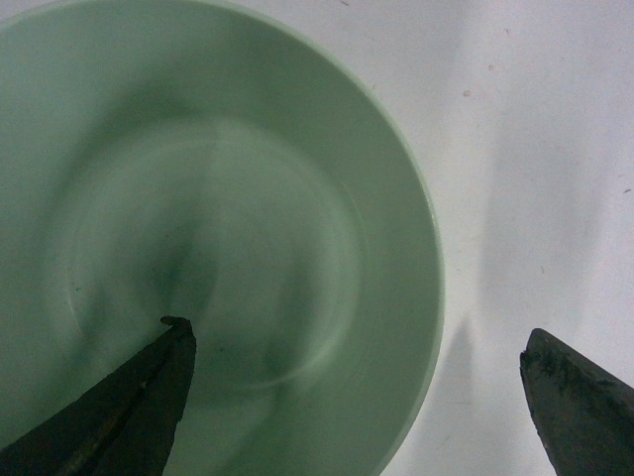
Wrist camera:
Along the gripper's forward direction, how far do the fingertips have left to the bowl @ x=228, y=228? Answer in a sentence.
Moving straight along its axis, the tool tip reaches the level of the bowl @ x=228, y=228 after 0.032 m.
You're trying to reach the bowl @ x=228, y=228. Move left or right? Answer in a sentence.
To bring the tool in line with the bowl @ x=228, y=228, nudge it left.
